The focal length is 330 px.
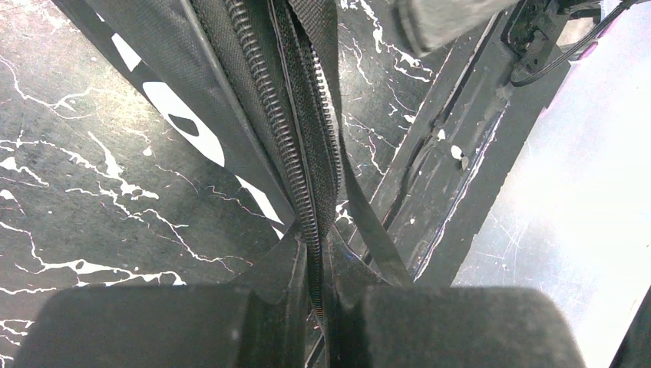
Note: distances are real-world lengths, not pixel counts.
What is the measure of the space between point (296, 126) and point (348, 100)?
21.5 centimetres

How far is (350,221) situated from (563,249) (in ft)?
1.177

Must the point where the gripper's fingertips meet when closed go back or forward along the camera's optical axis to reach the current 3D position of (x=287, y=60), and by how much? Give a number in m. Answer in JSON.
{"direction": "back", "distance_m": 0.057}

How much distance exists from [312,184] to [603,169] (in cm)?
55.5

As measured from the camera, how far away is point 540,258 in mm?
456

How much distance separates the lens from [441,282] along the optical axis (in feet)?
1.275

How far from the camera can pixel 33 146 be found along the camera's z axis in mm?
220

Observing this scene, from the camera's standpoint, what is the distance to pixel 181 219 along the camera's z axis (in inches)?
10.44

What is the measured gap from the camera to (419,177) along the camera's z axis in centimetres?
35.4

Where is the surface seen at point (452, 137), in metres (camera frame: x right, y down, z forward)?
(0.145, -0.054, 0.361)

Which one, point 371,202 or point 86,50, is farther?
point 371,202

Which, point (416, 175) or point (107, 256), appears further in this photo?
point (416, 175)

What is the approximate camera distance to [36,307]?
23.7 cm

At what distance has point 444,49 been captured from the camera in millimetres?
334

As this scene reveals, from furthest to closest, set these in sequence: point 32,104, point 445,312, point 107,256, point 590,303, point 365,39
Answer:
point 590,303, point 365,39, point 107,256, point 32,104, point 445,312

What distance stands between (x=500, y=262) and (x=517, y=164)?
127 mm

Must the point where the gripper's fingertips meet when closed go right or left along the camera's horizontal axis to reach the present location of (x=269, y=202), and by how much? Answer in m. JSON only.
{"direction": "left", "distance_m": 0.041}

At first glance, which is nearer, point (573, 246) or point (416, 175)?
point (416, 175)

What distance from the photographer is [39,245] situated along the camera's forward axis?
9.11 inches

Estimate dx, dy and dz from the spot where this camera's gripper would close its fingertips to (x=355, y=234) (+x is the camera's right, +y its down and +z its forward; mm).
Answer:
(39, 29, 183)

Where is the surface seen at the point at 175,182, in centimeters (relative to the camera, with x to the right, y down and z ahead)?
(-11.2, -0.4, 25.8)

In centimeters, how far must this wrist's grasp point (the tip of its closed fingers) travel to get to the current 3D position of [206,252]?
16.2

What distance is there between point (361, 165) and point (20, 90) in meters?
0.261

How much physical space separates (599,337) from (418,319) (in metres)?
0.746

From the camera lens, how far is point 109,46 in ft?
0.735

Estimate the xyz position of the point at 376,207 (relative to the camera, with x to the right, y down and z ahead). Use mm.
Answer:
(58, 20, 340)

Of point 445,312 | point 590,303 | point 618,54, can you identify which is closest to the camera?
point 445,312
